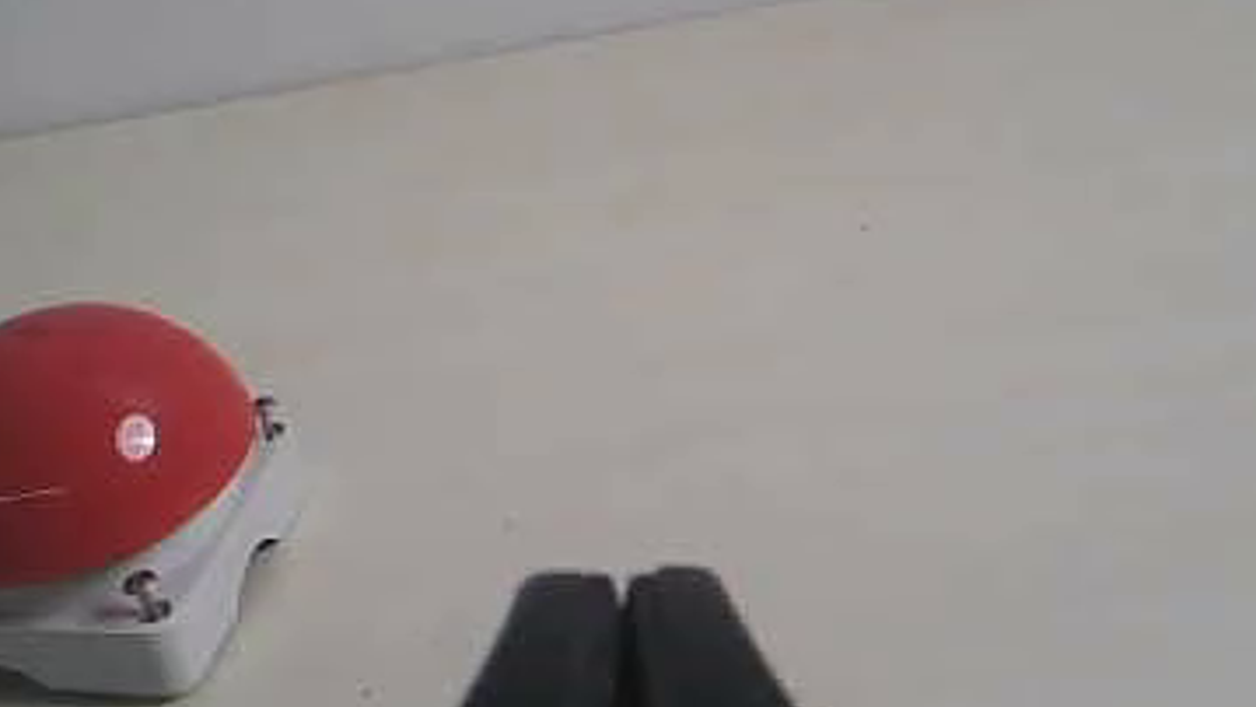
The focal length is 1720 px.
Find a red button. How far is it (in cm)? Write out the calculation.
Pixel: (75, 484)
Opposite edges: (73, 695), (102, 301)
Size in pixels = √((102 − 73)² + (695 − 301)²) = 395 px
Physical size ≈ 9.7 cm
Depth = focal length × physical size ÷ size in pixels = 1720 × 9.7 ÷ 395 = 42.2 cm
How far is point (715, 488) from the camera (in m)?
0.444
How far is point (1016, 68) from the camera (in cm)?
61.7
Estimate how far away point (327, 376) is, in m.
0.528
